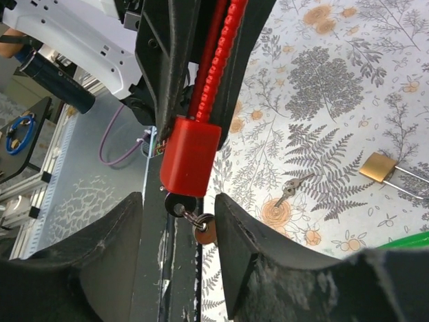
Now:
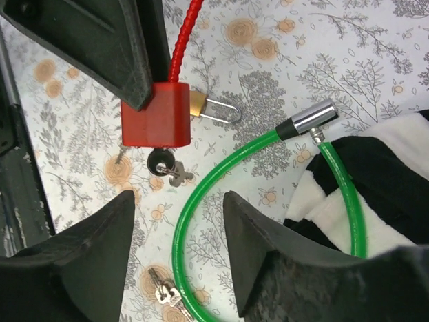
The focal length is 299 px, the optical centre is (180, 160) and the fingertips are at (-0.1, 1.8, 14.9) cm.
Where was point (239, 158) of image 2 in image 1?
[427, 242]
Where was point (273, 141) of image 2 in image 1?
out of view
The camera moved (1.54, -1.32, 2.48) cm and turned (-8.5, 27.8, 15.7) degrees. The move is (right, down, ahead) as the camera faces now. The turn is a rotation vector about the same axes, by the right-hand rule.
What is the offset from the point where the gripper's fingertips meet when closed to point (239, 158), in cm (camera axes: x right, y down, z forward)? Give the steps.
Same point in image 1: (427, 242)
Lens distortion: small
Without the rotation = (427, 242) rotated by (8.5, -27.8, -15.7) degrees = (246, 147)
Disparity in y = 147 − 158 = -11 px
Pixels from centre = 147 − 160 = -13 px
Depth = (focal length × move down − pixels from centre × move ahead) / disparity = (299 × (-1.32) − (-13) × 2.48) / (-11) = (-394.68 − (-32.24)) / (-11) = -362.44 / (-11) = 32.9 cm
Right of the camera = (x − centre x) × depth / focal length = (239 − 180) × 32.9 / 299 = 6.5 cm
Down from the camera = (y − centre y) × depth / focal length = (158 − 160) × 32.9 / 299 = -0.2 cm
From the fingertips = (right, down, depth) − fingertips = (6.5, -0.2, 32.9) − (-0.1, 1.8, 14.9) = (6.6, -2.0, 18.0) cm
Between the fingers? no
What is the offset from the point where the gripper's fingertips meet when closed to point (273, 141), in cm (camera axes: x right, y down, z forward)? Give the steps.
Same point in image 1: out of view, so can't triangulate
Depth by eye ≈ 31.3 cm
Right of the camera = (x − centre x) × depth / focal length = (273 − 180) × 31.3 / 299 = 9.7 cm
Down from the camera = (y − centre y) × depth / focal length = (141 − 160) × 31.3 / 299 = -2.0 cm
From the fingertips = (right, down, depth) − fingertips = (9.7, -2.0, 31.3) − (-0.1, 1.8, 14.9) = (9.8, -3.8, 16.4) cm
Between the fingers? no
